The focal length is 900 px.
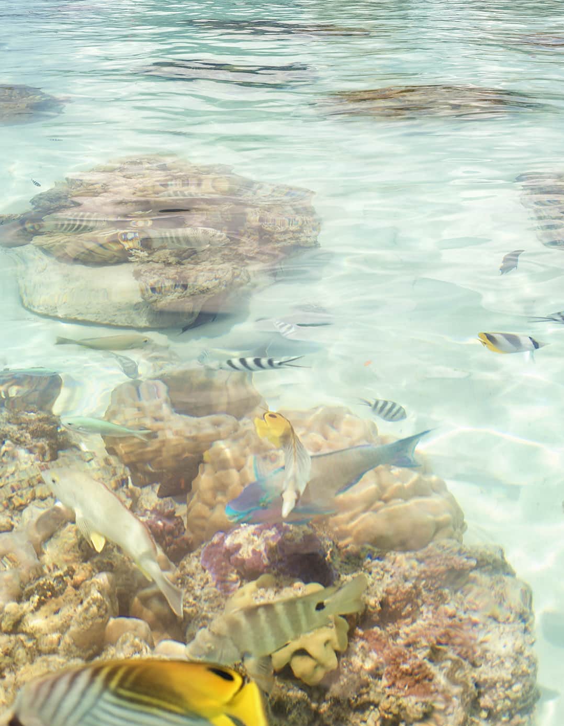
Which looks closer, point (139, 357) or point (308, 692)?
point (308, 692)

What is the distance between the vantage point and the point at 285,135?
24.8 ft

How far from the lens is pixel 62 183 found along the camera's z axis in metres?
6.01

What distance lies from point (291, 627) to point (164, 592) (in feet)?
0.93

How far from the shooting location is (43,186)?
5.98 meters

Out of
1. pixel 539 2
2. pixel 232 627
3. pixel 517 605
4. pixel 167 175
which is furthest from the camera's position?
pixel 539 2

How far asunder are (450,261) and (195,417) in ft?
7.02

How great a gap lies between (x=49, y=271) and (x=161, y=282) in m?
0.62

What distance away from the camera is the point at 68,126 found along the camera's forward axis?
7882 mm

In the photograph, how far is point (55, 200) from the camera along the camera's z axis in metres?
5.60

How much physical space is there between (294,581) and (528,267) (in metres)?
2.78

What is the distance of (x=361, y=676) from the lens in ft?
6.93

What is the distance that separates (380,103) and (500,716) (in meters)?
7.65

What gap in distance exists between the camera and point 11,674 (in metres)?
2.07

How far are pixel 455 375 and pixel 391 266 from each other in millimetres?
1217

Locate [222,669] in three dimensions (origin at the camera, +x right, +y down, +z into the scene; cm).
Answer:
(-9, 44, 133)

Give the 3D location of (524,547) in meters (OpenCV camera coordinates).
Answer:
(0.69, 0.52, 2.75)

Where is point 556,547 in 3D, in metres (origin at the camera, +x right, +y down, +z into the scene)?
(0.78, 0.52, 2.76)

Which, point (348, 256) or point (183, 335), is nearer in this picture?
point (183, 335)

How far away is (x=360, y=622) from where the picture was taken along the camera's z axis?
225cm

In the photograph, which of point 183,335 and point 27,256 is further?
point 27,256

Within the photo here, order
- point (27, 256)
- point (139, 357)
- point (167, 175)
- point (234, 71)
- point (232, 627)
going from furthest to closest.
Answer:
point (234, 71), point (167, 175), point (27, 256), point (139, 357), point (232, 627)

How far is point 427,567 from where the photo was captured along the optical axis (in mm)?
2444
